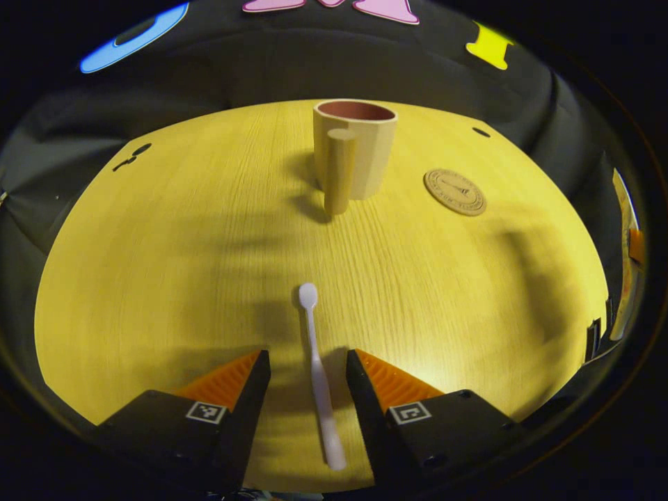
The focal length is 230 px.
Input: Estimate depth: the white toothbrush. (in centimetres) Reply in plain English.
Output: The white toothbrush sits about 13.6 cm away.
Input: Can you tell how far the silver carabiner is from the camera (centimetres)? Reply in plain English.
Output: I can't answer that: there isn't a silver carabiner in the photo.
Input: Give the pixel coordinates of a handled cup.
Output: (348, 149)
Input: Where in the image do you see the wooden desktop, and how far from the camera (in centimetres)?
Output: (157, 278), 16.4 cm
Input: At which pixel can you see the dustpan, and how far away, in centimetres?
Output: I can't tell, because I don't see any dustpan.
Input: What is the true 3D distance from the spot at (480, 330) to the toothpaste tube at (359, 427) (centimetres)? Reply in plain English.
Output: I can't tell, because I don't see any toothpaste tube.
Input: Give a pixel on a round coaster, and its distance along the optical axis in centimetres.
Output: (455, 191), 25.9 cm
